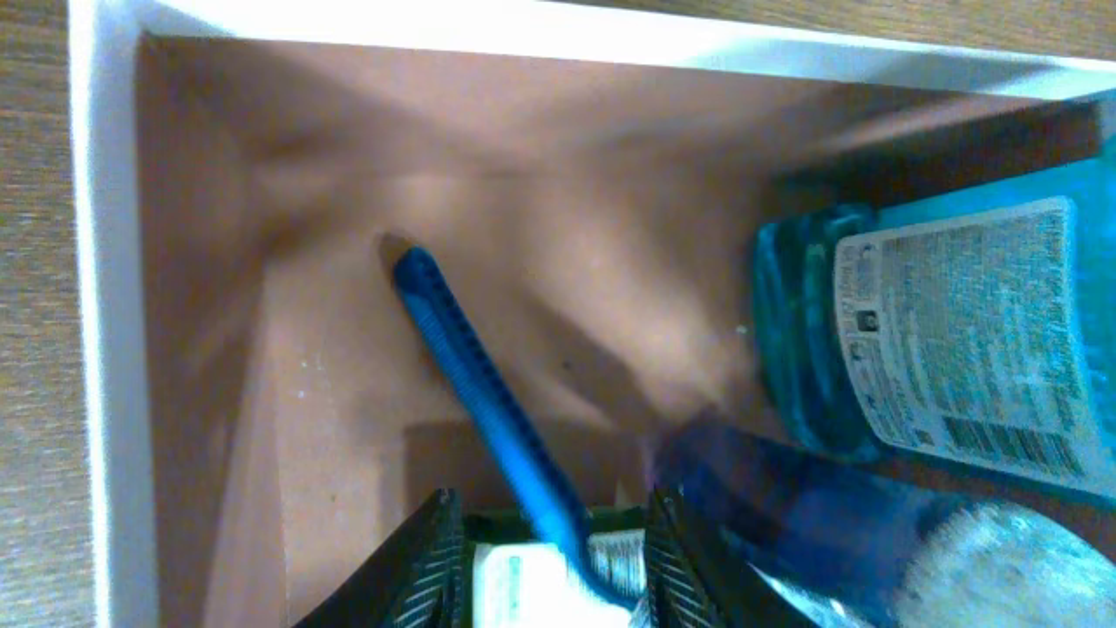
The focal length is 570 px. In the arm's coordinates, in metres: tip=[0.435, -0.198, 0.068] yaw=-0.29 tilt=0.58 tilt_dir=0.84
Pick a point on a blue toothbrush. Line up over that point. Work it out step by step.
Blue toothbrush: at (428, 290)
Going straight down, the gripper lands at: (486, 444)
Error right in the picture ≈ -0.018 m
Error up in the picture ≈ 0.044 m
Picture right, in the arm's axes = (cos(yaw), sin(yaw)) = (cos(-0.29), sin(-0.29)) = (0.958, -0.286)
Picture up, in the arm's axes = (-sin(yaw), cos(yaw)) = (0.286, 0.958)
Move = error right × picture right + error up × picture up = -0.018 × (0.958, -0.286) + 0.044 × (0.286, 0.958) = (-0.005, 0.047) m
New position = tip + move = (0.435, -0.198) + (-0.005, 0.047) = (0.430, -0.151) m
Distance to move = √((-0.005)² + 0.047²) = 0.047 m
Lined up before the move (within 0.02 m)? 0.047 ≥ 0.02, so no
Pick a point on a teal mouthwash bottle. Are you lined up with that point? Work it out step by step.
Teal mouthwash bottle: at (935, 304)
Going straight down, the gripper lands at: (486, 444)
Error right in the picture ≈ 0.090 m
Error up in the picture ≈ 0.038 m
Picture right, in the arm's axes = (cos(yaw), sin(yaw)) = (cos(-0.29), sin(-0.29)) = (0.958, -0.286)
Picture up, in the arm's axes = (-sin(yaw), cos(yaw)) = (0.286, 0.958)
Move = error right × picture right + error up × picture up = 0.090 × (0.958, -0.286) + 0.038 × (0.286, 0.958) = (0.097, 0.011) m
New position = tip + move = (0.435, -0.198) + (0.097, 0.011) = (0.532, -0.187) m
Distance to move = √(0.097² + 0.011²) = 0.098 m
Lined up (within 0.02 m)? 0.098 ≥ 0.02, so no
